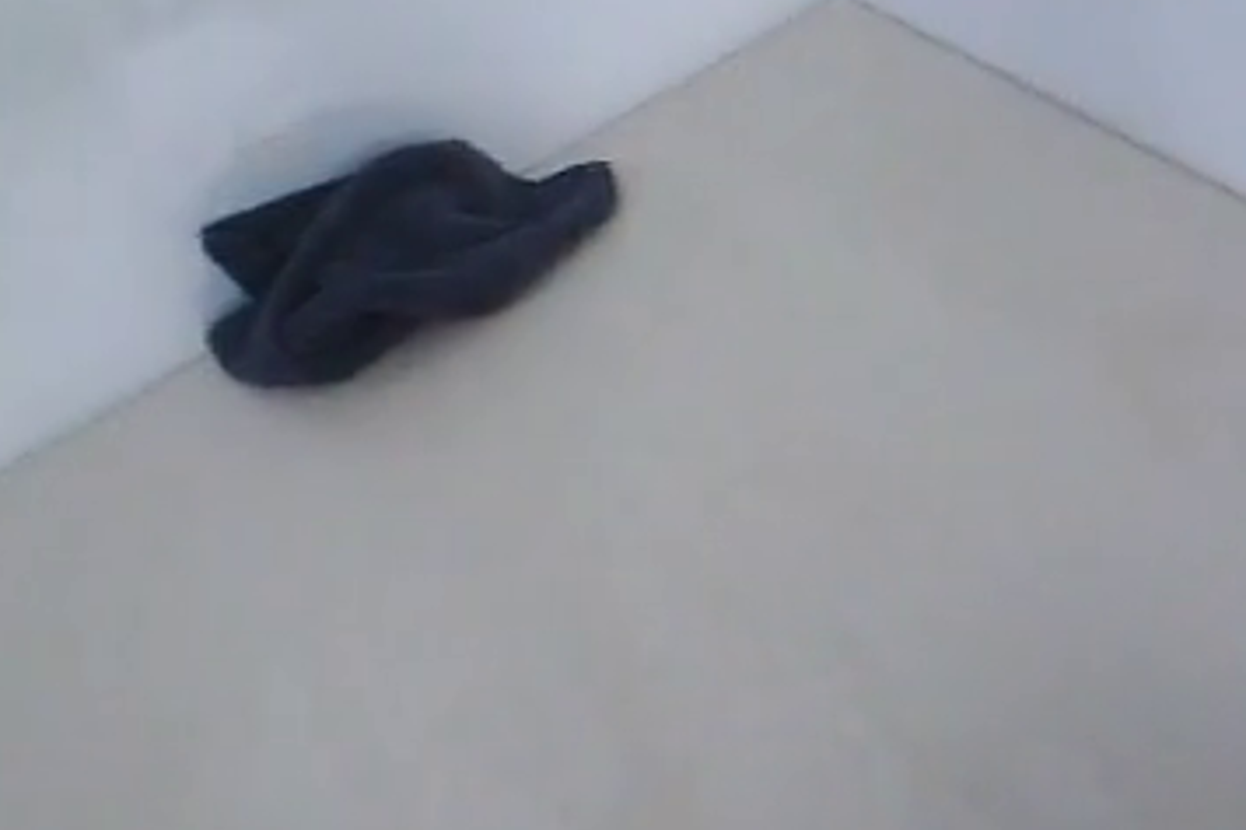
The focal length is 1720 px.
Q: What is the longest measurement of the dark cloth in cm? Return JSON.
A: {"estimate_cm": 21.4}
